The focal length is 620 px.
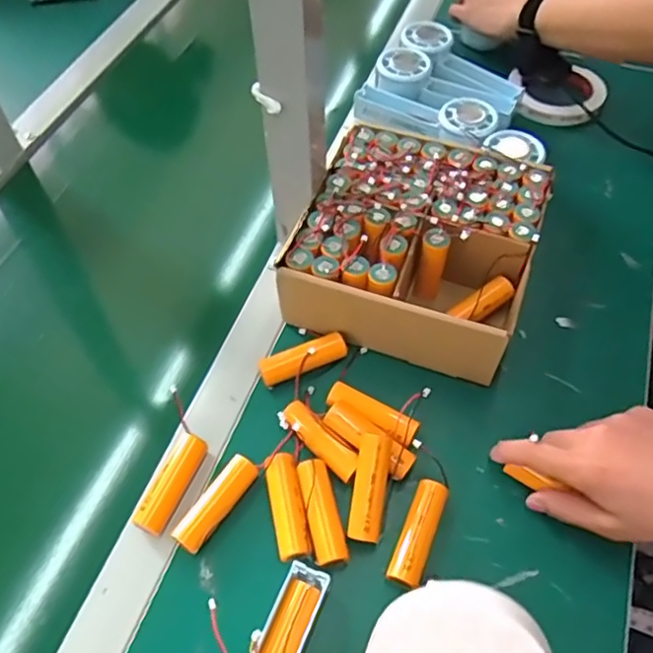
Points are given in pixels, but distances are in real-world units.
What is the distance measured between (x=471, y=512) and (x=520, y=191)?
265mm

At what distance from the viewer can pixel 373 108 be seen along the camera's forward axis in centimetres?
64.4

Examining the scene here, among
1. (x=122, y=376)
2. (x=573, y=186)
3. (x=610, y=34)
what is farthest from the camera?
(x=122, y=376)

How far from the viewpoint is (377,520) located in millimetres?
417

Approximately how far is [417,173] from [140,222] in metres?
0.589

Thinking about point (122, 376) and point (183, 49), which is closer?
point (122, 376)

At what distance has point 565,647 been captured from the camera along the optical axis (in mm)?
392

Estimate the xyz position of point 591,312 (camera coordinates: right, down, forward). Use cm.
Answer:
(23.2, -1.3, 54.3)

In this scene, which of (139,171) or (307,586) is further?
(139,171)

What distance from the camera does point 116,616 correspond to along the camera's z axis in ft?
1.344

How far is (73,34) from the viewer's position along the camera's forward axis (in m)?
0.950

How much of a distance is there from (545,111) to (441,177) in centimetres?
23.8

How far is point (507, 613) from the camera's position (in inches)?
12.18

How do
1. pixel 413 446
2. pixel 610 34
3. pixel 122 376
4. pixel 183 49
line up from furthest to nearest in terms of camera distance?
pixel 183 49
pixel 122 376
pixel 610 34
pixel 413 446

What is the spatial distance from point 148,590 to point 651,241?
525 millimetres

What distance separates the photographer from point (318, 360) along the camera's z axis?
0.491 m

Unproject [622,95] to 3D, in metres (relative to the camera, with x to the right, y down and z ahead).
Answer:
(0.343, -0.267, 0.716)

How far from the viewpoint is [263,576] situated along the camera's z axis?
432mm

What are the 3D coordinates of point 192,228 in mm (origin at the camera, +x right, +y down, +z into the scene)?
(-219, -161, 1017)

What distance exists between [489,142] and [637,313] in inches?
8.11

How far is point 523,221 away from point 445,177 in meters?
0.076

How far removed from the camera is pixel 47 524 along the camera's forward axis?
1164mm

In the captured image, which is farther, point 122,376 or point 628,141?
point 122,376
